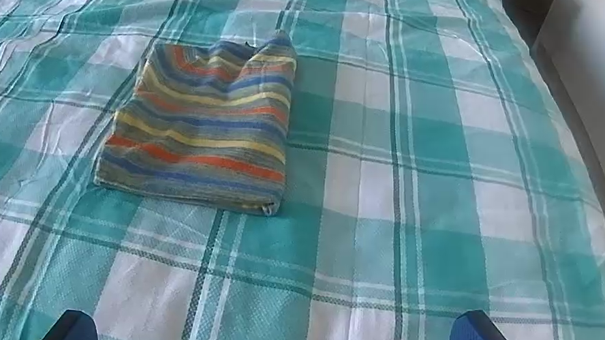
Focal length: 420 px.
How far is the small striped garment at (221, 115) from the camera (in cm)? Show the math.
True size ~ 17.6 cm
Endpoints: (127, 100), (289, 127)
Size in the image = sqrt((289 - 127)**2 + (127 - 100)**2) = 164 px
Distance = focal length * true size / size in the image = 420 * 17.6 / 164 = 45.1 cm
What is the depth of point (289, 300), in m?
0.341
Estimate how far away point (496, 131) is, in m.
0.497
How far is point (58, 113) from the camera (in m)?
0.456
